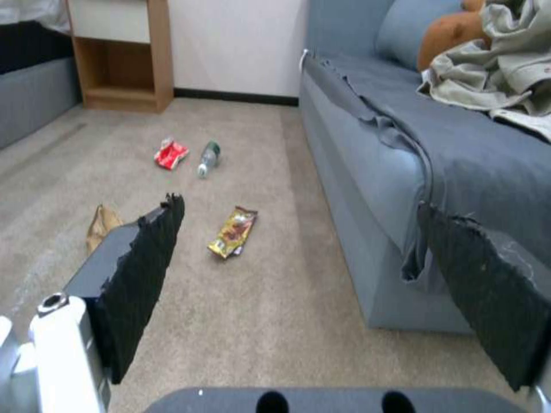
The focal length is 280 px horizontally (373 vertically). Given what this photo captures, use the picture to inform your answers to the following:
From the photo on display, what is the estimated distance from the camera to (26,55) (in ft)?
4.04

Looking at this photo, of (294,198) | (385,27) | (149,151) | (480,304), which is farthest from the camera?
(385,27)

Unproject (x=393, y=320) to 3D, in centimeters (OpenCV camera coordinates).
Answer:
(24.7, 17.7, 58.9)

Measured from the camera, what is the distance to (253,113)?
5.623 ft

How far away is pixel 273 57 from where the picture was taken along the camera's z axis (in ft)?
5.86

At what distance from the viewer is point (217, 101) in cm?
184.1

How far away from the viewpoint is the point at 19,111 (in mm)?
1144

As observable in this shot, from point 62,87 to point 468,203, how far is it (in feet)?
5.77

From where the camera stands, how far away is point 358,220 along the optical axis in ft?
2.15

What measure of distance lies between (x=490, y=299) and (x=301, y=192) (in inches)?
37.02

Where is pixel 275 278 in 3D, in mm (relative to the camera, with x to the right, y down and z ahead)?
(-3, 129, 688)

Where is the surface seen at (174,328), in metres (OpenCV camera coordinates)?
(-0.204, 0.180, 0.560)

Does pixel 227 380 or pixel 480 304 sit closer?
pixel 480 304

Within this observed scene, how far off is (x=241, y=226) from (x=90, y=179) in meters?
0.58

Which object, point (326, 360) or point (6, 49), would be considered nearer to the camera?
point (326, 360)

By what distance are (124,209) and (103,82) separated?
1.13 m

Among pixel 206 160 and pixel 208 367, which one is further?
pixel 206 160

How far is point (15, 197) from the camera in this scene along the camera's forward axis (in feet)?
2.78

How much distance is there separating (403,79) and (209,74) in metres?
1.25

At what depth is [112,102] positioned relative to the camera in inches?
60.04

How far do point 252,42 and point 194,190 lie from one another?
1.07 meters

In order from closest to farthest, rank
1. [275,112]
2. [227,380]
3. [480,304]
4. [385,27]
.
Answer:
1. [480,304]
2. [227,380]
3. [385,27]
4. [275,112]

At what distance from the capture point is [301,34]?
1741 millimetres
